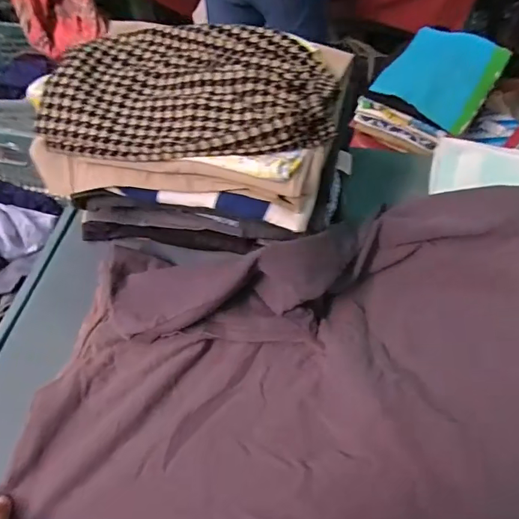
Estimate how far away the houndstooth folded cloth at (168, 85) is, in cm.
46.9
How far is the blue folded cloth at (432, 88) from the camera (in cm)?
106.3
